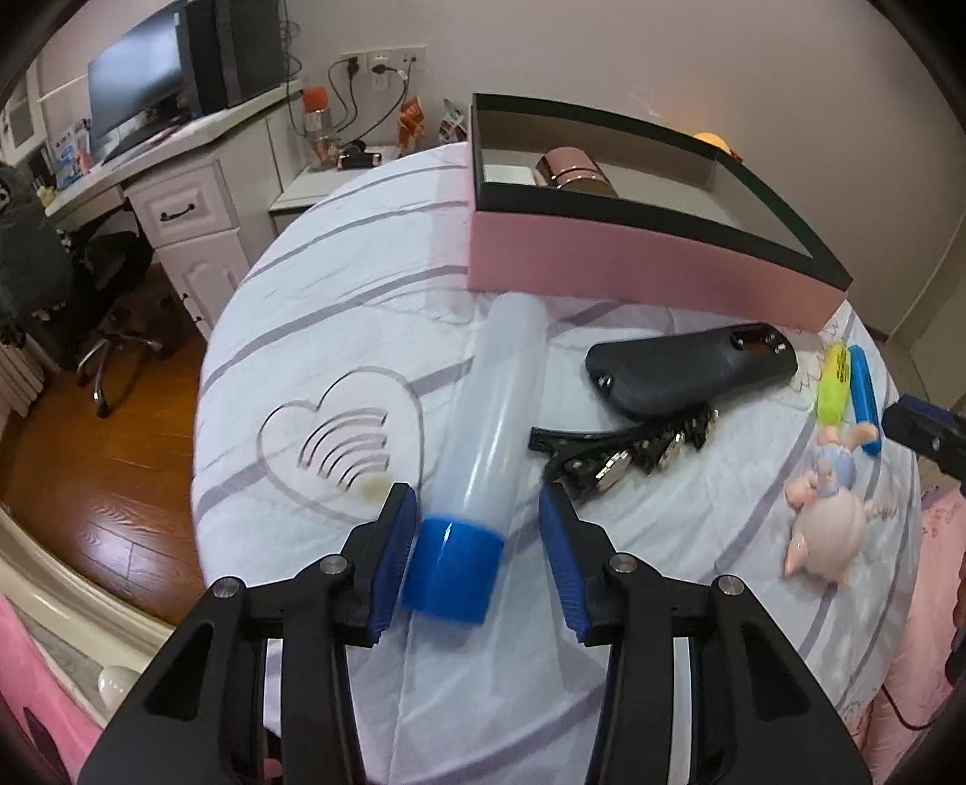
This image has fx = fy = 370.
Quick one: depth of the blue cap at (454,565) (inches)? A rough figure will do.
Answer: Its depth is about 4 inches.
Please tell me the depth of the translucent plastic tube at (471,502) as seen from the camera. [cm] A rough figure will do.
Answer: Estimated at 10 centimetres.
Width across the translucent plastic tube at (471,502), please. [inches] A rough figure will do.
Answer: Looks like 1 inch.
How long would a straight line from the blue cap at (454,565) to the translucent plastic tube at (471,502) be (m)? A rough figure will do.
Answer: Around 0.02 metres, point to point.
